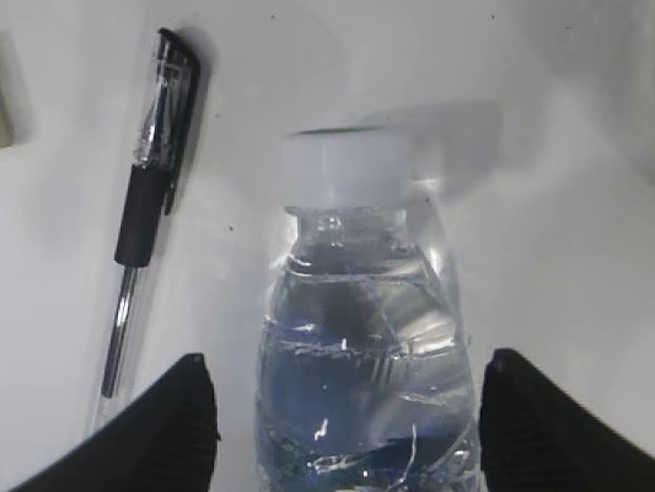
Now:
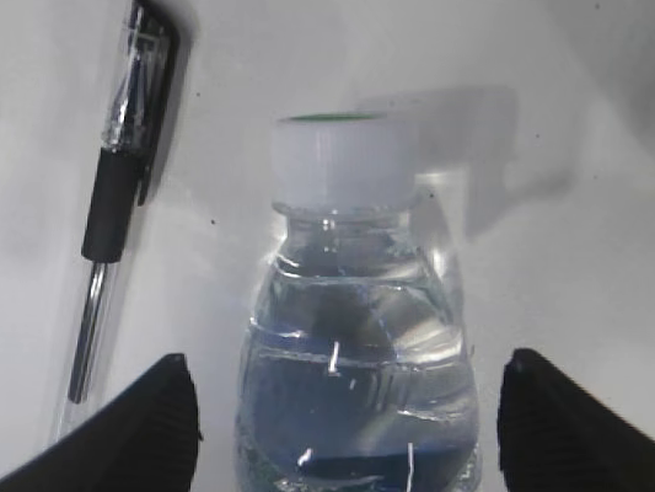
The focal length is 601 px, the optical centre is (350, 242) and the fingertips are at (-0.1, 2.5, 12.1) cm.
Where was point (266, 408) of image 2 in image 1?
[283, 397]
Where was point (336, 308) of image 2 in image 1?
[344, 303]
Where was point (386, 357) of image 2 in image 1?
[390, 347]
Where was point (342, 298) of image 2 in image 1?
[349, 294]
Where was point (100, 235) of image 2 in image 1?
[131, 242]
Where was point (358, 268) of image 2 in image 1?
[362, 266]
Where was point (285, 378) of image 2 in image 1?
[299, 368]
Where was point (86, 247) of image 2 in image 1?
[119, 253]
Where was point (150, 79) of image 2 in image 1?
[175, 103]
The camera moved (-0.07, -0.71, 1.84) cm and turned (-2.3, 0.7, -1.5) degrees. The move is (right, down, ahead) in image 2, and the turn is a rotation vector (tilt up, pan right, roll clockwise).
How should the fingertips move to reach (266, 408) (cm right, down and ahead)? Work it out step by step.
In image 1: (283, 397)
Lens distortion: small
Corrected for the turn = (283, 397) rotated by (2.3, -0.7, 1.5) degrees = (273, 370)
Shift in y = 370 - 408 = -38 px
Pixels from centre = 370 - 242 = 128 px
Depth = (focal length * move down - pixels from centre * move ahead) / shift = (601 * (-0.71) - 128 * 1.84) / (-38) = (-426.71 - 235.52) / (-38) = -662.23 / (-38) = 17.4 cm
Right of the camera = (x - centre x) * depth / focal length = (266 - 350) * 17.4 / 601 = -2.4 cm
Down from the camera = (y - centre y) * depth / focal length = (408 - 242) * 17.4 / 601 = 4.8 cm
From the fingertips = (right, down, depth) - fingertips = (-2.4, 4.8, 17.4) - (-0.1, 2.5, 12.1) = (-2.3, 2.3, 5.3) cm
Between the fingers? no
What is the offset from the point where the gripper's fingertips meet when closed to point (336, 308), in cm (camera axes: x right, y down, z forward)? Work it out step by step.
In image 1: (344, 303)
Lens distortion: small
Corrected for the turn = (344, 303) rotated by (2.3, -0.7, 1.5) degrees = (335, 278)
Shift in y = 278 - 308 = -30 px
Pixels from centre = 278 - 242 = 36 px
Depth = (focal length * move down - pixels from centre * move ahead) / shift = (601 * (-0.71) - 36 * 1.84) / (-30) = (-426.71 - 66.24) / (-30) = -492.95 / (-30) = 16.4 cm
Right of the camera = (x - centre x) * depth / focal length = (336 - 350) * 16.4 / 601 = -0.4 cm
Down from the camera = (y - centre y) * depth / focal length = (308 - 242) * 16.4 / 601 = 1.8 cm
From the fingertips = (right, down, depth) - fingertips = (-0.4, 1.8, 16.4) - (-0.1, 2.5, 12.1) = (-0.3, -0.7, 4.3) cm
Between the fingers? no
